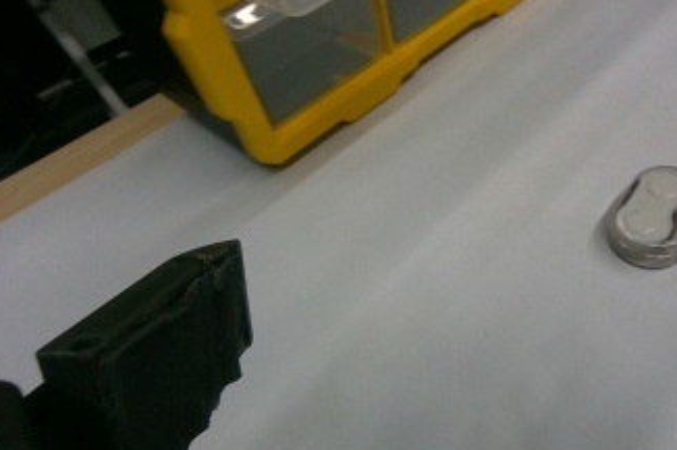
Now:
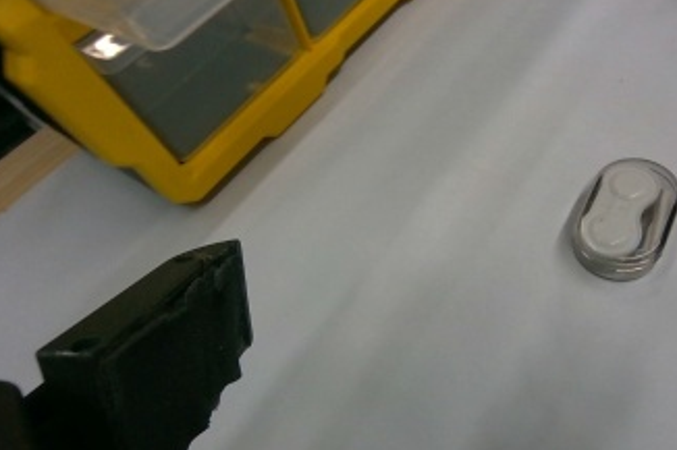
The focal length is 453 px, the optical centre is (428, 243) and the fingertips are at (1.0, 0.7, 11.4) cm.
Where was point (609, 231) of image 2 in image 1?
[642, 222]
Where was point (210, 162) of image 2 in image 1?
[295, 133]
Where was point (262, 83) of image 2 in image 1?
[345, 76]
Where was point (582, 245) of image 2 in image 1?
[616, 232]
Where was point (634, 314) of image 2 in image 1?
[658, 298]
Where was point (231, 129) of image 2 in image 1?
[316, 108]
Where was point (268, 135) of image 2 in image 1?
[345, 120]
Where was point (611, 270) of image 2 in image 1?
[641, 256]
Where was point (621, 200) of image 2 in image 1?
[656, 198]
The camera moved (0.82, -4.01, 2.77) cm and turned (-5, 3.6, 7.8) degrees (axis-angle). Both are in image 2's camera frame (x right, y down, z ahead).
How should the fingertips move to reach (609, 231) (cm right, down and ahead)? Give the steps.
In image 1: (642, 222)
Lens distortion: small
Without the rotation = (642, 222) rotated by (5, -3.6, -7.8) degrees = (603, 157)
Disparity in y = 157 - 231 = -74 px
Pixels from centre = 157 - 243 = -86 px
Depth = (focal length * move down - pixels from centre * move ahead) / disparity = (453 * (-4.01) - (-86) * 2.77) / (-74) = (-1816.53 - (-238.22)) / (-74) = -1578.31 / (-74) = 21.3 cm
Right of the camera = (x - centre x) * depth / focal length = (609 - 428) * 21.3 / 453 = 8.5 cm
Down from the camera = (y - centre y) * depth / focal length = (231 - 243) * 21.3 / 453 = -0.6 cm
From the fingertips = (right, down, depth) - fingertips = (8.5, -0.6, 21.3) - (1.0, 0.7, 11.4) = (7.5, -1.3, 9.9) cm
If I closed now, would that point be between the fingertips? no
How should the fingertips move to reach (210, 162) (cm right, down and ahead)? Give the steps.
In image 1: (295, 133)
Lens distortion: small
Without the rotation = (295, 133) rotated by (5, -3.6, -7.8) degrees = (243, 109)
Disparity in y = 109 - 162 = -53 px
Pixels from centre = 109 - 243 = -134 px
Depth = (focal length * move down - pixels from centre * move ahead) / disparity = (453 * (-4.01) - (-134) * 2.77) / (-53) = (-1816.53 - (-371.18)) / (-53) = -1445.35 / (-53) = 27.3 cm
Right of the camera = (x - centre x) * depth / focal length = (210 - 428) * 27.3 / 453 = -13.1 cm
Down from the camera = (y - centre y) * depth / focal length = (162 - 243) * 27.3 / 453 = -4.9 cm
From the fingertips = (right, down, depth) - fingertips = (-13.1, -4.9, 27.3) - (1.0, 0.7, 11.4) = (-14.1, -5.6, 15.9) cm
If I closed now, would that point be between the fingertips? no
